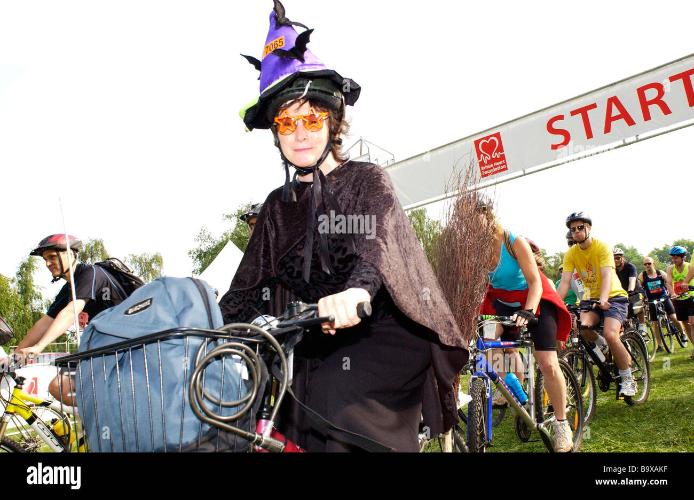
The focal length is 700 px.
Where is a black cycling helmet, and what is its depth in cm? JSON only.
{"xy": [308, 94], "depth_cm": 183.0}
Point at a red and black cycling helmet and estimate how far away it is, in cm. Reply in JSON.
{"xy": [56, 243], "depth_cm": 397.9}
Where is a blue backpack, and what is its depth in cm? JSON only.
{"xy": [155, 373], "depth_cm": 138.7}
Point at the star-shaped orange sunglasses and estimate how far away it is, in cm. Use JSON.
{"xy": [307, 120], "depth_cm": 184.3}
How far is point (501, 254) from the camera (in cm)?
387.7
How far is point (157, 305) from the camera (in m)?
1.46
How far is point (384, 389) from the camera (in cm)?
173.2
